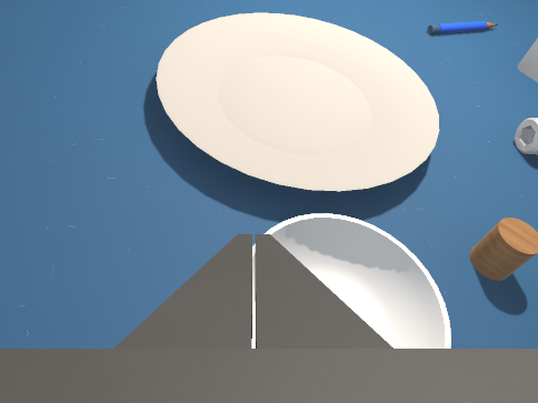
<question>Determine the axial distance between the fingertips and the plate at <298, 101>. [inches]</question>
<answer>Still 8.6 in.</answer>
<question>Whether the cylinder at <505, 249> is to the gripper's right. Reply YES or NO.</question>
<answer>YES.</answer>
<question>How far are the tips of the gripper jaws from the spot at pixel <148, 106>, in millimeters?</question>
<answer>216 mm away.</answer>
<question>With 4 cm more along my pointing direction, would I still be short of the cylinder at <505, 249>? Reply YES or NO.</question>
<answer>YES.</answer>
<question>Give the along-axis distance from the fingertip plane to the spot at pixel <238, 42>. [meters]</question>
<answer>Looks like 0.269 m.</answer>
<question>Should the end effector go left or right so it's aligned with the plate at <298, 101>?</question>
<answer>Right for the plate at <298, 101>.</answer>
